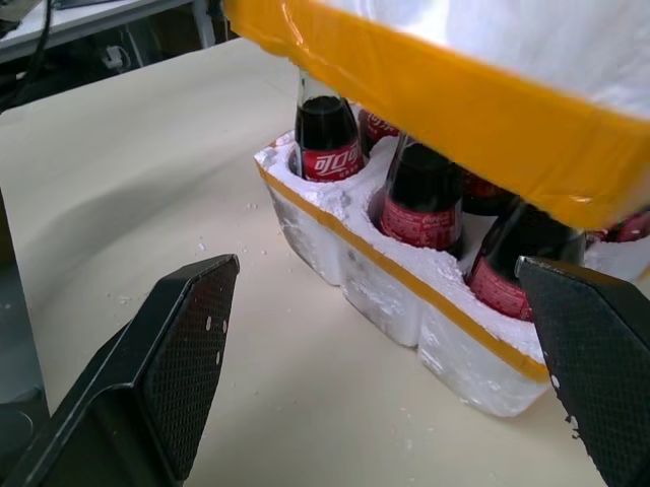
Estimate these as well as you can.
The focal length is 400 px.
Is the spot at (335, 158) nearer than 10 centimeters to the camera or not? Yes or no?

No.

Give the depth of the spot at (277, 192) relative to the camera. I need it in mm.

Estimated at 310 millimeters.

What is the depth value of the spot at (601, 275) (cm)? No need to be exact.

About 8 centimeters.

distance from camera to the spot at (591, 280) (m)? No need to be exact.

0.08 meters.

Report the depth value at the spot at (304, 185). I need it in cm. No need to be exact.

About 29 centimeters.

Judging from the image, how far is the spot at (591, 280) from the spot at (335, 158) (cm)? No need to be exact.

Roughly 23 centimeters.

